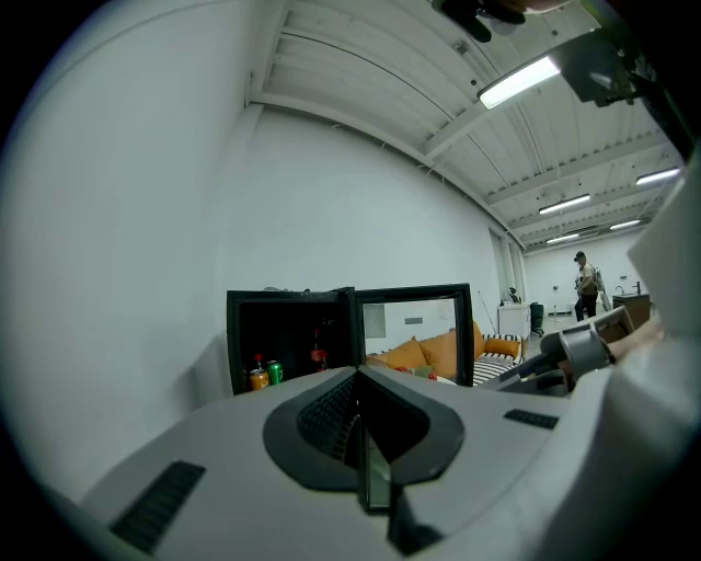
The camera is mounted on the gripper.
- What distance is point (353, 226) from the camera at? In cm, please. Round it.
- 129 centimetres
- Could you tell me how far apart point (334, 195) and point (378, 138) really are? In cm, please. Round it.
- 111 centimetres
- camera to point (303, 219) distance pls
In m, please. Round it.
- 1.10 metres
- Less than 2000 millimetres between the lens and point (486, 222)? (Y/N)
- N
